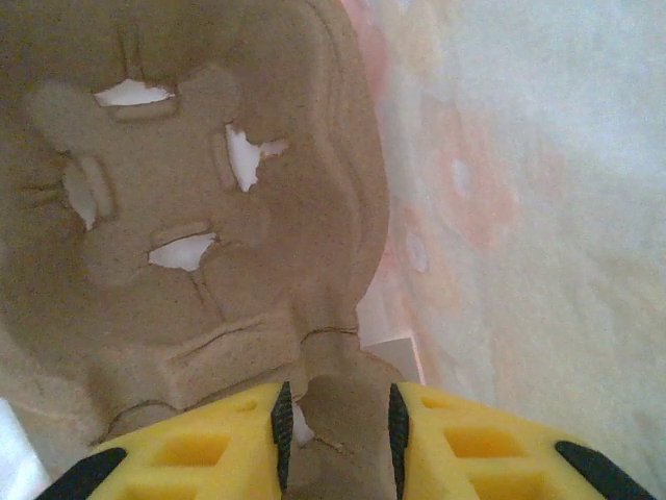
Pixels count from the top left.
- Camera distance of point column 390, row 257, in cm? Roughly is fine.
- Estimated at 17 cm.
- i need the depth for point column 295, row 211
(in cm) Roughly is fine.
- Looks like 14 cm.
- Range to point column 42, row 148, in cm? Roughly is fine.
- Somewhere near 12 cm.
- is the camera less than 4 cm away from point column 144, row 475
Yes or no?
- No
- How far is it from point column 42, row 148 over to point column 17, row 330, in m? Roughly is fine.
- The distance is about 0.05 m.
